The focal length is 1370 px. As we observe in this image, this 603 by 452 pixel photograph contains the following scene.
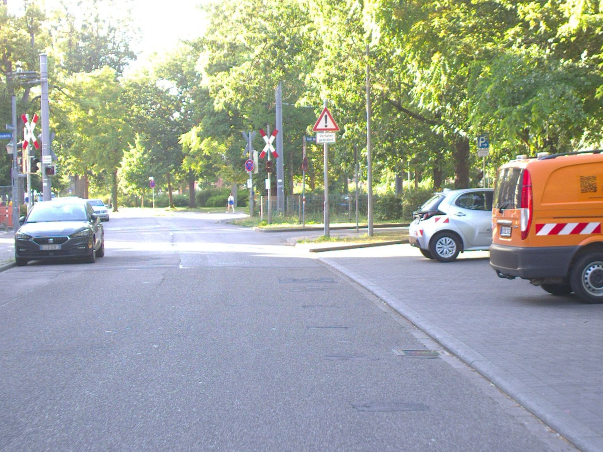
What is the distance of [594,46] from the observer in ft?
92.5

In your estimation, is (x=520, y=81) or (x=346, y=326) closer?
(x=346, y=326)

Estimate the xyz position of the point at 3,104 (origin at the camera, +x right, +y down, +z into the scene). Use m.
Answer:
(-17.44, -7.04, 79.95)

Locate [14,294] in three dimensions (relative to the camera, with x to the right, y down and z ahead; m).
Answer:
(-4.56, 1.08, 21.71)

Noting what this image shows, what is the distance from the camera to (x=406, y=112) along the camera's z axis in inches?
2194

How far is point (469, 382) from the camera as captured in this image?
1147 centimetres

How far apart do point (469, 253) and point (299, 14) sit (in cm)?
1785

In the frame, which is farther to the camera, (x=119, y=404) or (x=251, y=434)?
(x=119, y=404)

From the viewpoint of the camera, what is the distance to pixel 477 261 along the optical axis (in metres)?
27.6

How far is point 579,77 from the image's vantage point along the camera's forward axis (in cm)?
2569

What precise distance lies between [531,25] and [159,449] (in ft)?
72.0

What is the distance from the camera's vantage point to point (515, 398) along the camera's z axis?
35.0 ft

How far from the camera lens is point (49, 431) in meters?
8.94

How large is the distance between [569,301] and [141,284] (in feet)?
27.5

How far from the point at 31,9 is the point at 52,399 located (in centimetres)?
7079

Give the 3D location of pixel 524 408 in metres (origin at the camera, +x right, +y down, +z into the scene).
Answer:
(1.63, 1.33, 10.04)

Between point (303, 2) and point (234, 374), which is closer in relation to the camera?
point (234, 374)

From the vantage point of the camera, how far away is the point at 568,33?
28113 millimetres

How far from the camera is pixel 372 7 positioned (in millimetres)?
35112

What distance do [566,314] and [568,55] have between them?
12313 millimetres

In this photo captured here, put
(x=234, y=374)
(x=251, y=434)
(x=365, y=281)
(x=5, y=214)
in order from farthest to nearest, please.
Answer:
1. (x=5, y=214)
2. (x=365, y=281)
3. (x=234, y=374)
4. (x=251, y=434)

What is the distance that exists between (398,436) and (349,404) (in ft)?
4.36

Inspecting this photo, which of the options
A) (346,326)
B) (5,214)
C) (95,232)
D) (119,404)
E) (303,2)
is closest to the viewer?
(119,404)
